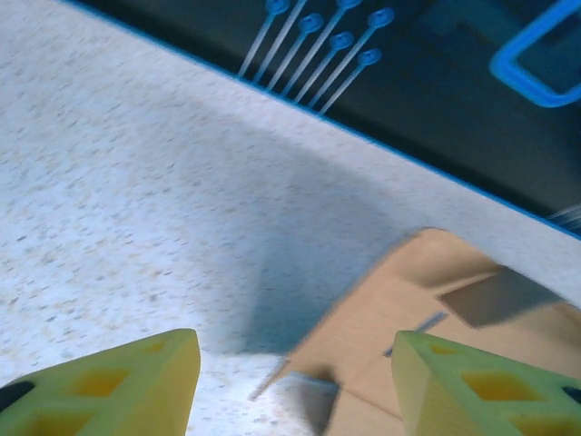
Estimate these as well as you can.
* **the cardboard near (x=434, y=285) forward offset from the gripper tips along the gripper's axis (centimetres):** 12.0
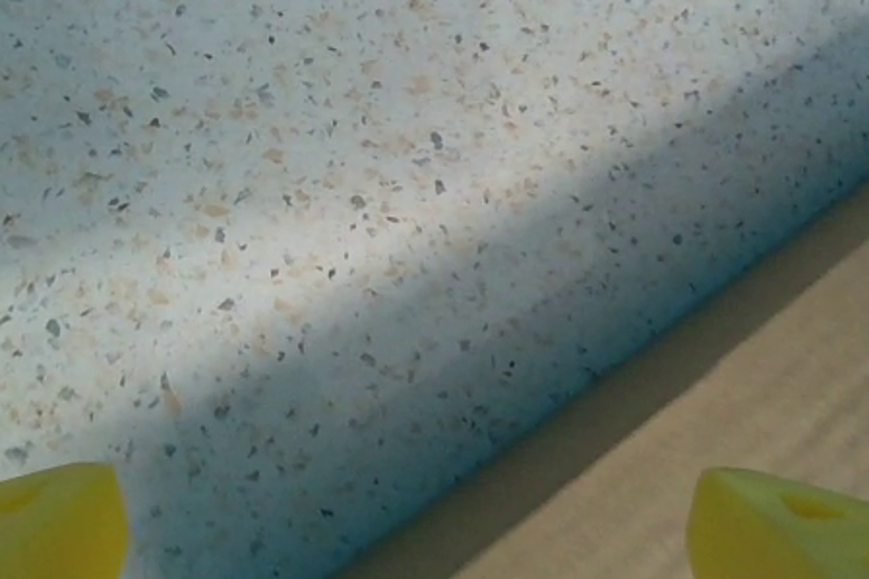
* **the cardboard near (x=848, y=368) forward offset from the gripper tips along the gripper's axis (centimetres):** 6.6
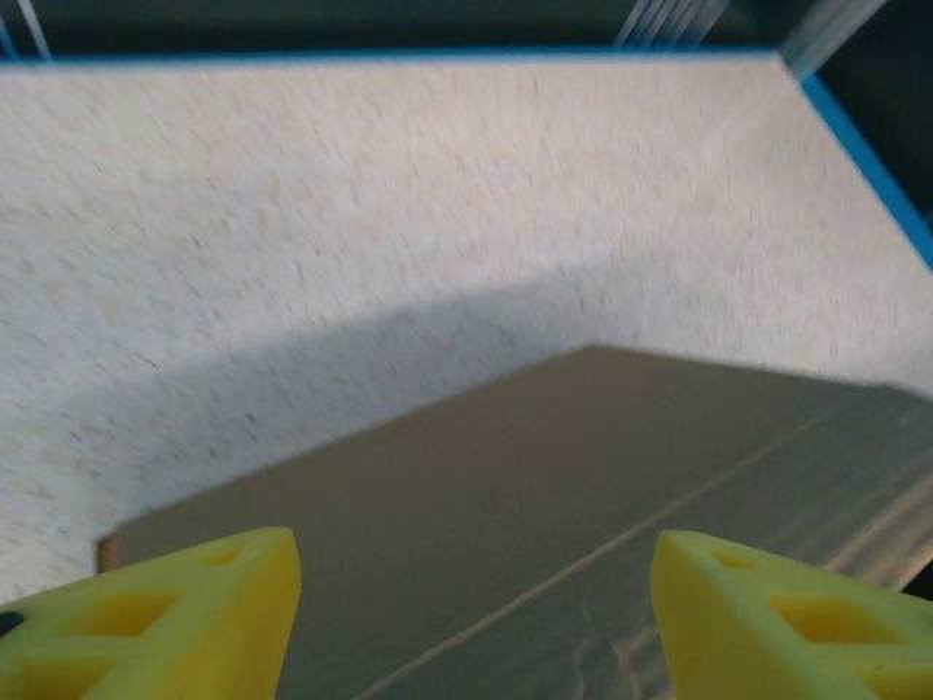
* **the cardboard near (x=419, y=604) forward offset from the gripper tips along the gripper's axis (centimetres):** 4.0
